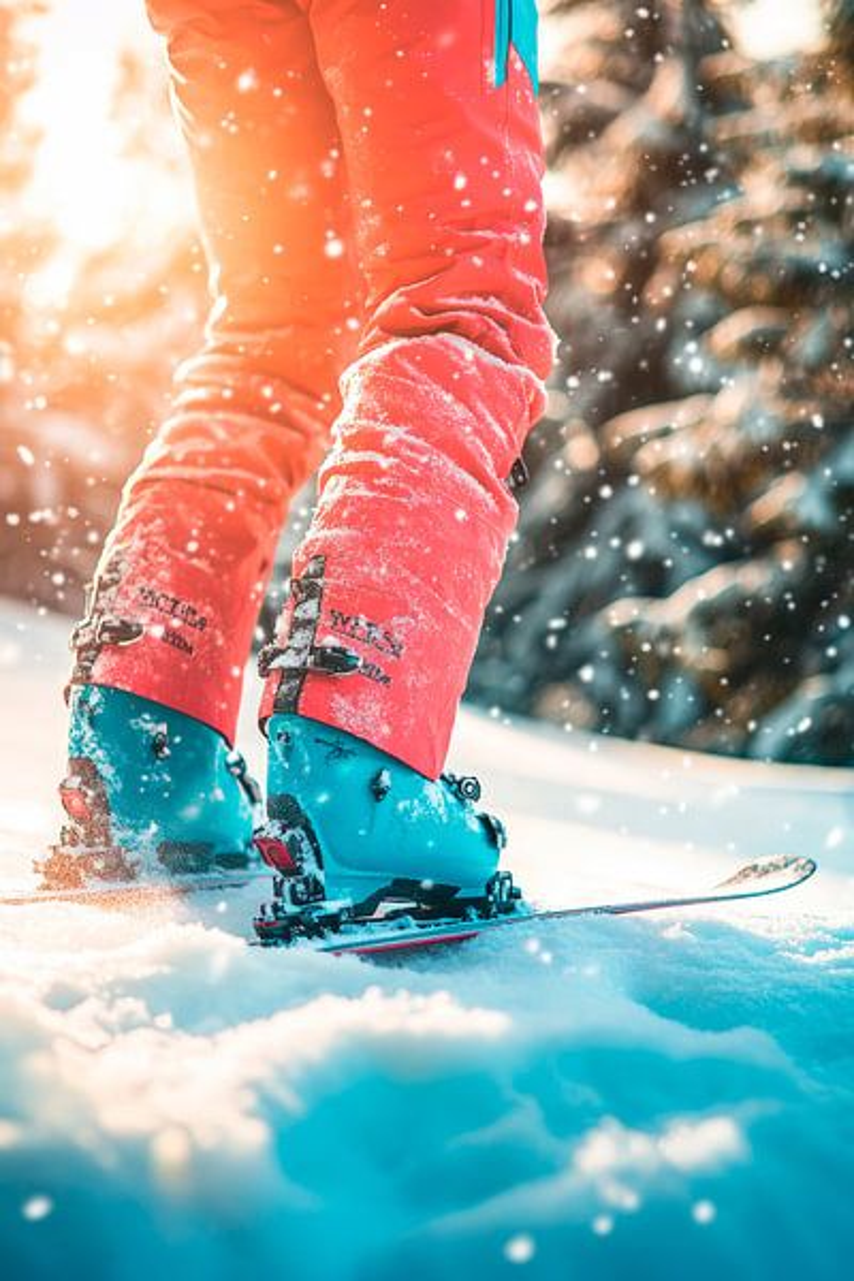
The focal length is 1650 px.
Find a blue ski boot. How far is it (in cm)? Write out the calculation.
Position in the image: (366, 833)
Edge pixels: (267, 803), (507, 878)
Apparent size = √((507 - 267)² + (878 - 803)²) = 251 px
Physical size ≈ 29.6 cm
Depth = focal length · physical size / apparent size = 1650 · 29.6 / 251 = 194.6 cm
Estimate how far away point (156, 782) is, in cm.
223.0
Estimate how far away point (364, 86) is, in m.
2.030
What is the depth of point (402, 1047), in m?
1.544
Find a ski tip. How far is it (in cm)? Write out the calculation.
Position in the image: (771, 874)
Edge pixels: (718, 887), (816, 865)
Apparent size = √((816 - 718)² + (887 - 865)²) = 100 px
Physical size ≈ 15.1 cm
Depth = focal length · physical size / apparent size = 1650 · 15.1 / 100 = 249.2 cm
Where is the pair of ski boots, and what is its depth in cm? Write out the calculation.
Position in the image: (306, 831)
Edge pixels: (67, 780), (498, 857)
Apparent size = √((498 - 67)² + (857 - 780)²) = 438 px
Physical size ≈ 55.1 cm
Depth = focal length · physical size / apparent size = 1650 · 55.1 / 438 = 207.6 cm
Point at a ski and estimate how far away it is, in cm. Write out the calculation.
Position in the image: (530, 914)
Edge pixels: (261, 944), (816, 867)
Apparent size = √((816 - 261)² + (944 - 867)²) = 560 px
Physical size ≈ 68.2 cm
Depth = focal length · physical size / apparent size = 1650 · 68.2 / 560 = 200.9 cm
